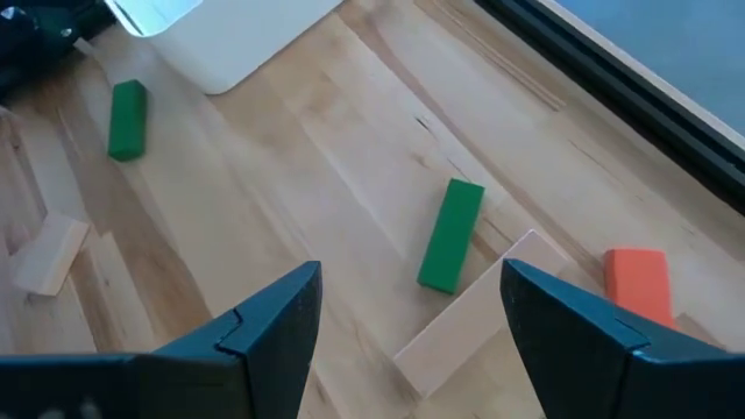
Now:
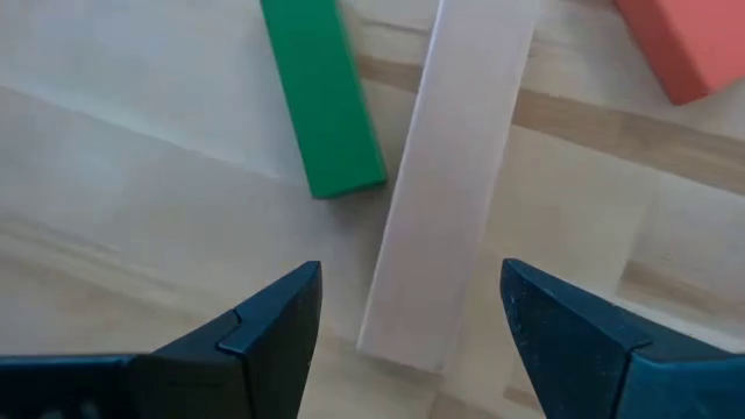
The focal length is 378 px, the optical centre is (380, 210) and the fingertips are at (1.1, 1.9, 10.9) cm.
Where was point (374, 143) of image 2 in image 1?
[458, 274]
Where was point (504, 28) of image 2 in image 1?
[544, 264]
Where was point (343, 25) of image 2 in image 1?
[477, 215]
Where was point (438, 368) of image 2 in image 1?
[424, 393]
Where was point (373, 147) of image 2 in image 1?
[457, 276]
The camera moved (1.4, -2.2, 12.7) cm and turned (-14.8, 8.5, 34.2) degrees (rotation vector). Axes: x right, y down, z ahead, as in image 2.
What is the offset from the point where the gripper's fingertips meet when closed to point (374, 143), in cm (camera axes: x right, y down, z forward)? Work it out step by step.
In image 1: (458, 274)
Lens distortion: small
Corrected for the turn = (458, 274) rotated by (14.8, -8.5, -34.2) degrees = (398, 143)
Disparity in x = 398 − 374 = 24 px
Pixels from centre = 398 − 380 = 18 px
Depth = (focal length × move right − pixels from centre × move ahead) / disparity = (378 × 1.4 − 18 × 12.7) / 24 = (529.2 − 228.6) / 24 = 300.6 / 24 = 12.5 cm
Right of the camera = (x − centre x) × depth / focal length = (374 − 380) × 12.5 / 378 = -0.2 cm
Down from the camera = (y − centre y) × depth / focal length = (143 − 210) × 12.5 / 378 = -2.2 cm
From the fingertips = (right, down, depth) − fingertips = (-0.2, -2.2, 12.5) − (1.1, 1.9, 10.9) = (-1.3, -4.1, 1.6) cm
Would closing now pinch that exact spot? no
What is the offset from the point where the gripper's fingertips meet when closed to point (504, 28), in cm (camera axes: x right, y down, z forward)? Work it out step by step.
In image 1: (544, 264)
Lens distortion: small
Corrected for the turn = (544, 264) rotated by (14.8, -8.5, -34.2) degrees = (461, 88)
Disparity in y = 88 − 28 = 60 px
Pixels from centre = 88 − 210 = -122 px
Depth = (focal length × move down − pixels from centre × move ahead) / disparity = (378 × (-2.2) − (-122) × 12.7) / 60 = (-831.6 − (-1549.4)) / 60 = 717.8 / 60 = 12.0 cm
Right of the camera = (x − centre x) × depth / focal length = (504 − 380) × 12.0 / 378 = 3.9 cm
Down from the camera = (y − centre y) × depth / focal length = (28 − 210) × 12.0 / 378 = -5.8 cm
From the fingertips = (right, down, depth) − fingertips = (3.9, -5.8, 12.0) − (1.1, 1.9, 10.9) = (2.8, -7.7, 1.1) cm
Would closing now pinch that exact spot? no
